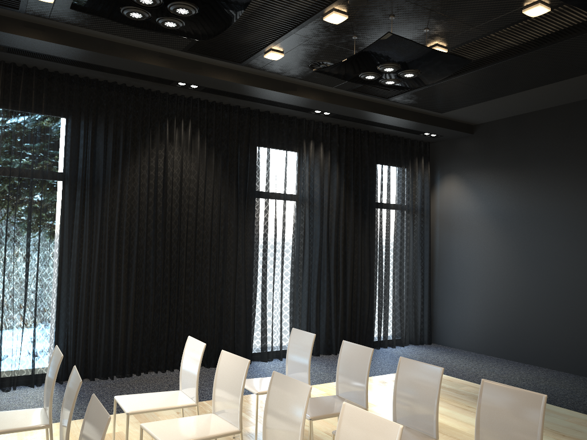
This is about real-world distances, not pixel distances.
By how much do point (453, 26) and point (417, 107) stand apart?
2722 millimetres

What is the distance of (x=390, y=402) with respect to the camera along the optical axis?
5279 millimetres

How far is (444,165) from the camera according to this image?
8.80 metres

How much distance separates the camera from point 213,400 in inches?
133

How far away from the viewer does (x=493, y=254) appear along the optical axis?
7.88 metres

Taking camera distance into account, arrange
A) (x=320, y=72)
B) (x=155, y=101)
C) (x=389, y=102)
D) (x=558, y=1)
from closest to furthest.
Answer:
(x=558, y=1) → (x=320, y=72) → (x=155, y=101) → (x=389, y=102)

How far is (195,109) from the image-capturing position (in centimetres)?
656

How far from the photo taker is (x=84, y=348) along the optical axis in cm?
569

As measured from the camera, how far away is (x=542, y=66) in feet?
18.6

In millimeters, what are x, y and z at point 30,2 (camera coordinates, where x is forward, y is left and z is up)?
(4465, 2308, 1916)

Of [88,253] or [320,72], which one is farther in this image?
[88,253]

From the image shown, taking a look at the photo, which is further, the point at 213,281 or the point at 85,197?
the point at 213,281

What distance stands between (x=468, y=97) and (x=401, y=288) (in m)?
3.17

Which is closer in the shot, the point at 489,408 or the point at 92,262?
the point at 489,408

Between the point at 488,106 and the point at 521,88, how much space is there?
841mm

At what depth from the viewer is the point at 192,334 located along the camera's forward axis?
6.33 m

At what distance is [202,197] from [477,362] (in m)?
4.55

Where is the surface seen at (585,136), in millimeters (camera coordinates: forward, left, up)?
(6783, -3897, 1113)

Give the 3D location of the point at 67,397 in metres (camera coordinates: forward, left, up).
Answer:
(2.76, 1.23, -0.96)

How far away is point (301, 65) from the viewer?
5.83 metres

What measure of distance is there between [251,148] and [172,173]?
1.26 m

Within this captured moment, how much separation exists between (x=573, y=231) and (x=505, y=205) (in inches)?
43.5

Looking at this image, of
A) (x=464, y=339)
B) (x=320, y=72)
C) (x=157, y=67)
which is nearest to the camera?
(x=320, y=72)
